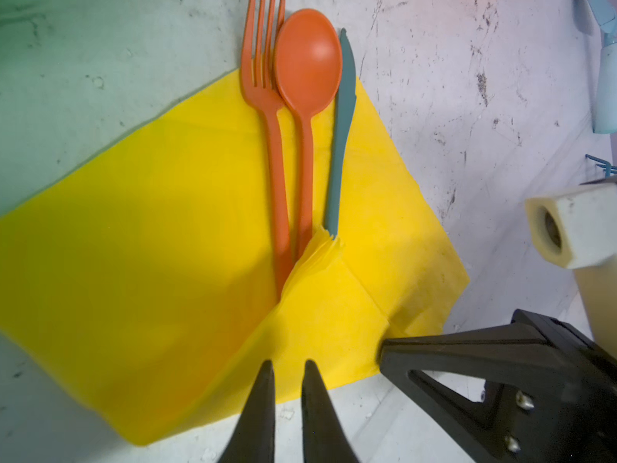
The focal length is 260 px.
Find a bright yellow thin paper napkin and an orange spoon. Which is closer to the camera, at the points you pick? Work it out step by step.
Bright yellow thin paper napkin: pixel (122, 275), depth ≈ 10.1 cm
Orange spoon: pixel (307, 42), depth ≈ 13.2 cm
Compare the depths: 10.1 < 13.2
Answer: bright yellow thin paper napkin
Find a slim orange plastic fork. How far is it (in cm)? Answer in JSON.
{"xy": [263, 98], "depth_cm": 12.6}
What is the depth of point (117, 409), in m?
0.100
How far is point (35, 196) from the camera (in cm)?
9.2
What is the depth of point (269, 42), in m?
0.130
